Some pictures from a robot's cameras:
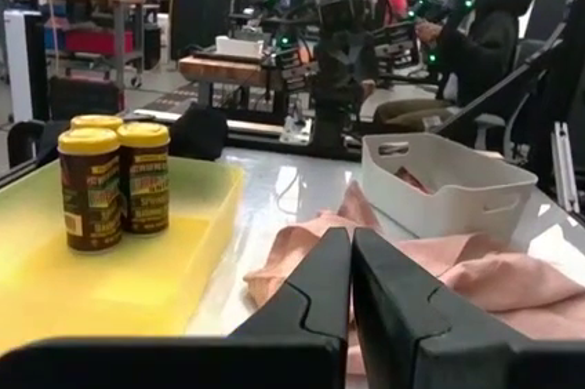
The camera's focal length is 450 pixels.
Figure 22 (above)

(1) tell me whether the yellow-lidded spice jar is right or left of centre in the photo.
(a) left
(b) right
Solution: (a) left
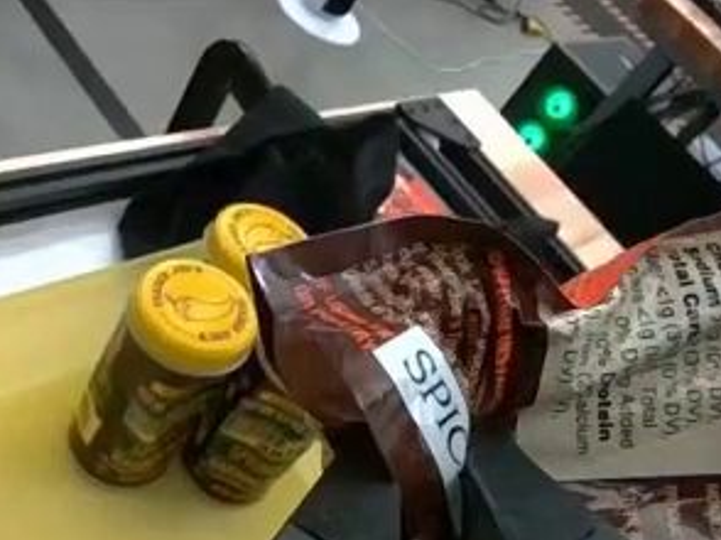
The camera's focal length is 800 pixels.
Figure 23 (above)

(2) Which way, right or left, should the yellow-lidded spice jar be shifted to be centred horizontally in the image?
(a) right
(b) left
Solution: (a) right
